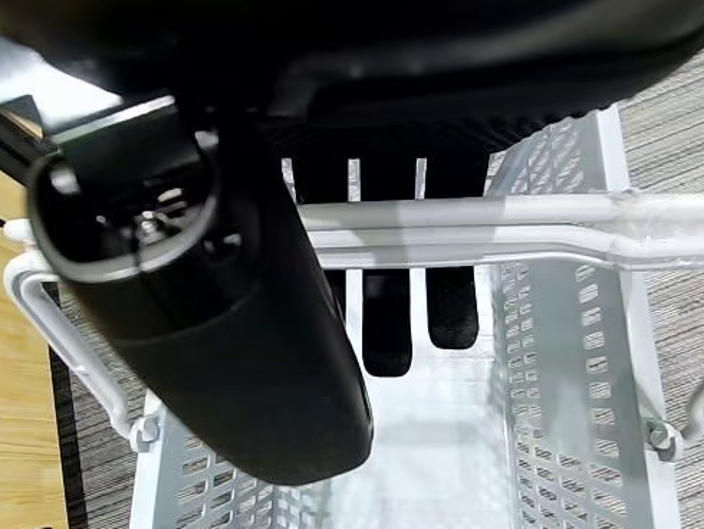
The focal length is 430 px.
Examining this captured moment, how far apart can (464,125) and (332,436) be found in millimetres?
65

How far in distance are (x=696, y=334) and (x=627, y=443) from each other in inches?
19.34

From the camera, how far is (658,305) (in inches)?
23.50

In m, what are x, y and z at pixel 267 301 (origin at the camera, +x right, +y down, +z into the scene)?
(-0.012, 0.005, 0.063)

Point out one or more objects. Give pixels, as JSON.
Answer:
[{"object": "white wire basket", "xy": [561, 426]}]

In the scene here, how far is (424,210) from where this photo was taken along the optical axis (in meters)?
0.103

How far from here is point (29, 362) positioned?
58.7cm

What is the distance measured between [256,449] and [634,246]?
100 millimetres

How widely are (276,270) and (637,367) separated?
211 mm

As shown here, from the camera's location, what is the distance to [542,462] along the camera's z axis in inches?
12.90

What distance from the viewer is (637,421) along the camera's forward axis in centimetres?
19.9

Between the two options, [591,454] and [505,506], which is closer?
[591,454]

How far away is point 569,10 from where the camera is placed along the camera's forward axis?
4.7 centimetres

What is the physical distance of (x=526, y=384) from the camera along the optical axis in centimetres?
36.5

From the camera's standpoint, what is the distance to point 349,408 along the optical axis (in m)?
0.088

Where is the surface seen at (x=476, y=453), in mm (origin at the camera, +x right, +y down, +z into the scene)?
(118, 180, 401)

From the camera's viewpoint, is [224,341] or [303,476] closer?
[224,341]

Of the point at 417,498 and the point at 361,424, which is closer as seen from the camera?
the point at 361,424
